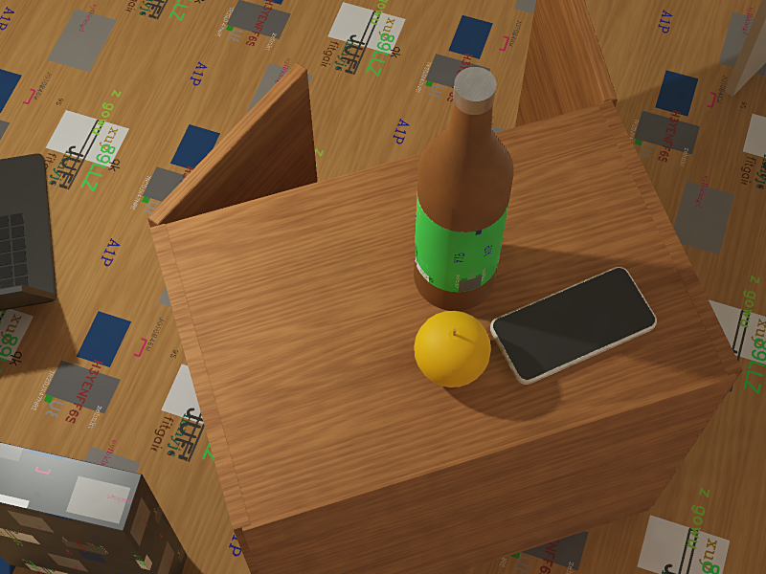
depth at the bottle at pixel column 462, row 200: 98 centimeters
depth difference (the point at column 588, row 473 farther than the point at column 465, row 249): 21 centimeters
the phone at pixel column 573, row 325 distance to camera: 114 centimeters
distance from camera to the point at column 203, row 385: 112 centimeters
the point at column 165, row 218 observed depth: 120 centimeters
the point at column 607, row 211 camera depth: 120 centimeters
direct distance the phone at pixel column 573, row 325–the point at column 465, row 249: 15 centimeters
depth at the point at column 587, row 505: 138 centimeters
